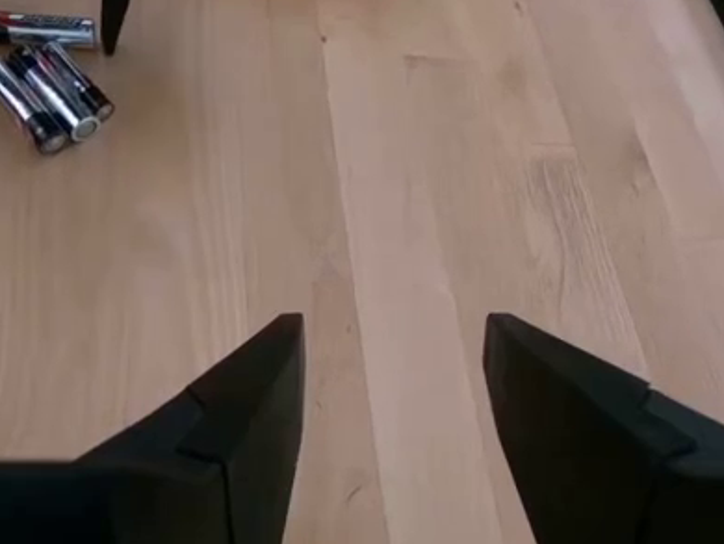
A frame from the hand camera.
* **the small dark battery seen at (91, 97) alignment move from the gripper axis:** 12 cm to the left and 2 cm up
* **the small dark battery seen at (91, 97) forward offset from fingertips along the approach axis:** 17 cm
